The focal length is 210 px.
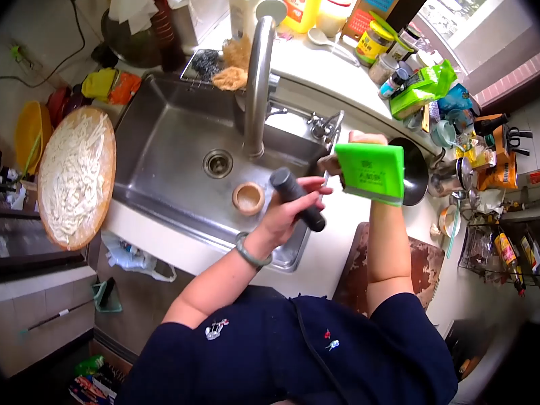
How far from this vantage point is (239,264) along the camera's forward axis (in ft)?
1.042

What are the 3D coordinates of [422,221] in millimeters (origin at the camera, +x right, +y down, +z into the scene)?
(509, 69, 556)

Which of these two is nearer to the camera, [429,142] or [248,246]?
[248,246]

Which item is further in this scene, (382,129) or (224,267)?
(382,129)

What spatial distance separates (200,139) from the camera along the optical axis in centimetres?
73.8

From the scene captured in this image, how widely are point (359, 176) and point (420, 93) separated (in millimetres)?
367

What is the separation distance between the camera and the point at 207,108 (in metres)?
0.739

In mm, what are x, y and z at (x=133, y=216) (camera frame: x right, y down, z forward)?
(-382, 43, 491)

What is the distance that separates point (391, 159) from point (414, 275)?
51.4cm

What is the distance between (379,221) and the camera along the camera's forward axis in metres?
0.331

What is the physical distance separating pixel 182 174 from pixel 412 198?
2.550 feet

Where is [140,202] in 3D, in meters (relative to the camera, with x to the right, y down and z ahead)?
(-0.477, 0.005, 0.659)

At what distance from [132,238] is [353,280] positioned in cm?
60.7

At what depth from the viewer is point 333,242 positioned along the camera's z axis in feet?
1.721

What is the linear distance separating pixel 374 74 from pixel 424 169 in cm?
31.5

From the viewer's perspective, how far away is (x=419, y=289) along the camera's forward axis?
1.655 feet

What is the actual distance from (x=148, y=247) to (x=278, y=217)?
404 mm

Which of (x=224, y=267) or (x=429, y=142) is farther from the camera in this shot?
(x=429, y=142)

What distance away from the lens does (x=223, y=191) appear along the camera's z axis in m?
0.740

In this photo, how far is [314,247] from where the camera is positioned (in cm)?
52.5

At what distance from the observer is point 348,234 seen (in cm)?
53.2
